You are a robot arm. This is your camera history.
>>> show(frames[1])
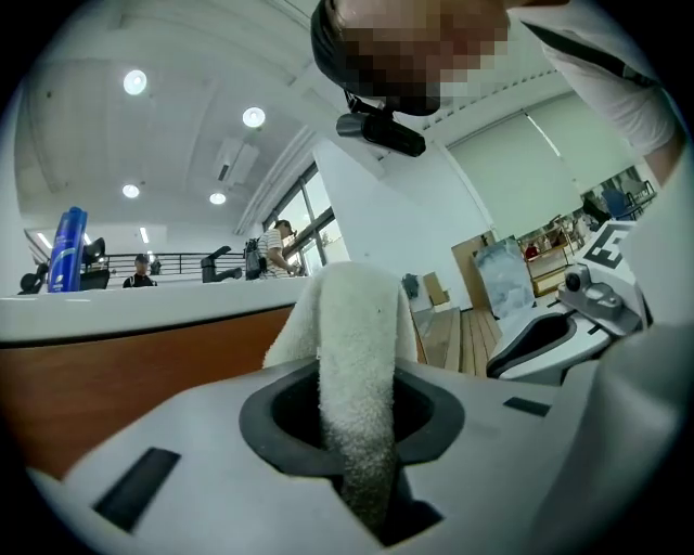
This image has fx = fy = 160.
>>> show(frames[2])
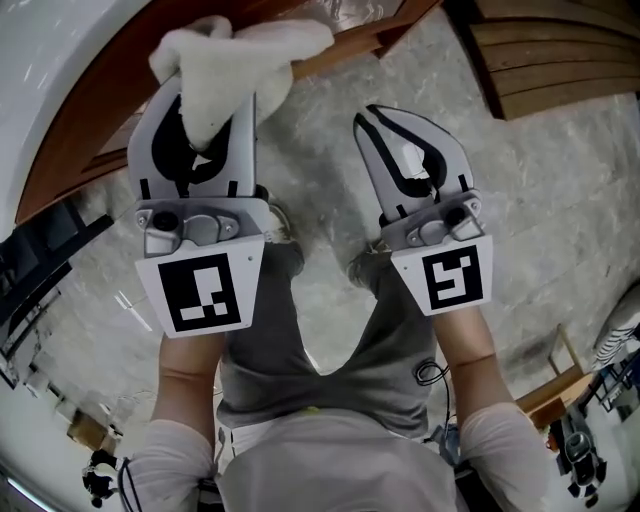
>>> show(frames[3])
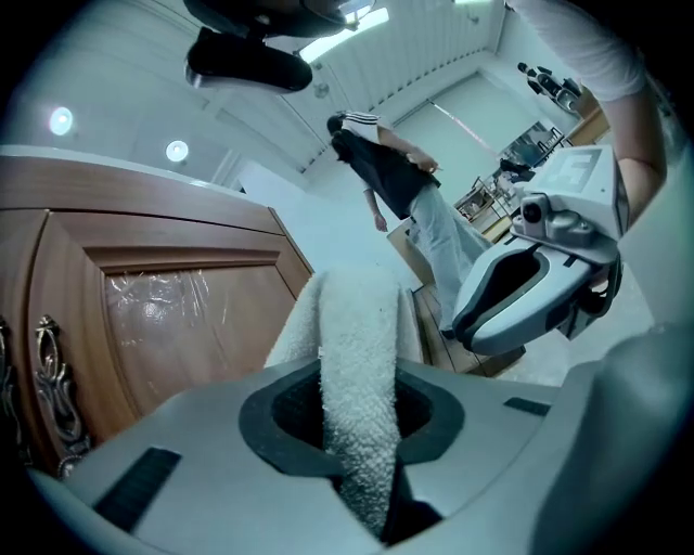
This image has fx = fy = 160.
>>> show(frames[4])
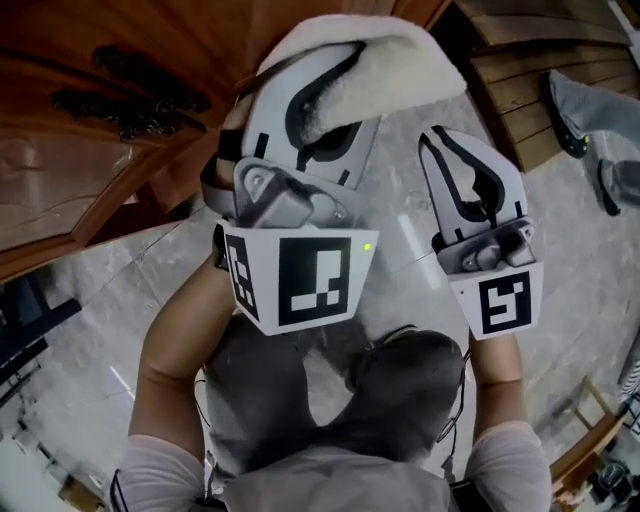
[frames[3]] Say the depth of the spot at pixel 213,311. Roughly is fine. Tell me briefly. Looks like 0.1m.
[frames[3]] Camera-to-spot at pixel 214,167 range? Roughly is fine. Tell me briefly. Roughly 3.4m.
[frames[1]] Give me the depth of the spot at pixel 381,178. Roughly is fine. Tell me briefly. Depth: 2.8m.
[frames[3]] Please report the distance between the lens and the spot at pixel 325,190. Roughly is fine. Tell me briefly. 2.8m or so.
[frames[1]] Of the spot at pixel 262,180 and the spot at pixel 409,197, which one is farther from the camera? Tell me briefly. Probably the spot at pixel 262,180.
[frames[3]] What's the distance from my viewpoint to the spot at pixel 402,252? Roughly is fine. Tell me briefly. I'd say 2.5m.
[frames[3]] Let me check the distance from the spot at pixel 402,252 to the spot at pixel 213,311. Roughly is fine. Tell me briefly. Roughly 2.6m in a straight line.
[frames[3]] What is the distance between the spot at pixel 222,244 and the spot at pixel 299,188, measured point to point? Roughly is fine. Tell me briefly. I get 3.2m.
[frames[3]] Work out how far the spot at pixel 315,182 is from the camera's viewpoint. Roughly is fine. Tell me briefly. Depth: 2.9m.
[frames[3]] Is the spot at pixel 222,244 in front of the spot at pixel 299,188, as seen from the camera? yes
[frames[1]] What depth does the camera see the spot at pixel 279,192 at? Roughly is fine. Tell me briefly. I'd estimate 5.2m.
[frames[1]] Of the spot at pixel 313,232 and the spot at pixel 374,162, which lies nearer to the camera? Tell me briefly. Going with the spot at pixel 374,162.
